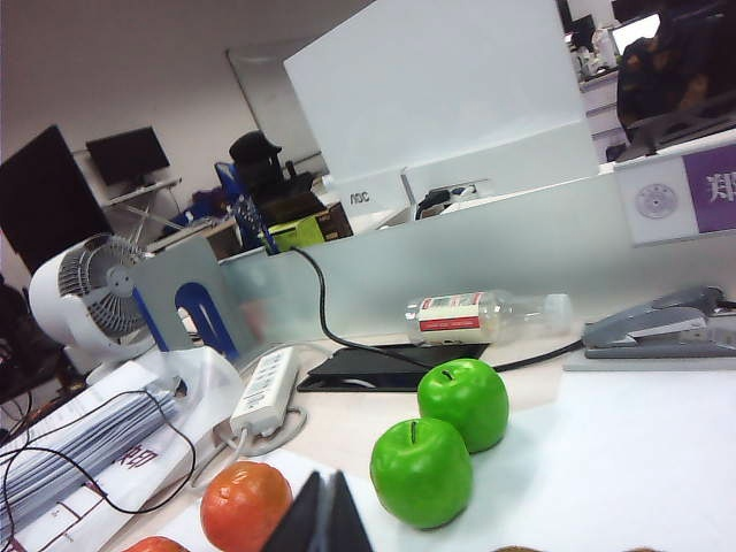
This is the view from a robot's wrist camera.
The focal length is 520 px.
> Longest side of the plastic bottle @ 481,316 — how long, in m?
0.203 m end to end.
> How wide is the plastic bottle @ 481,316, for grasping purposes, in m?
roughly 0.061 m
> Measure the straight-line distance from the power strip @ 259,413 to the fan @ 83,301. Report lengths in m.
0.505 m
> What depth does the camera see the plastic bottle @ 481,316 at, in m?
It's 0.623 m away.
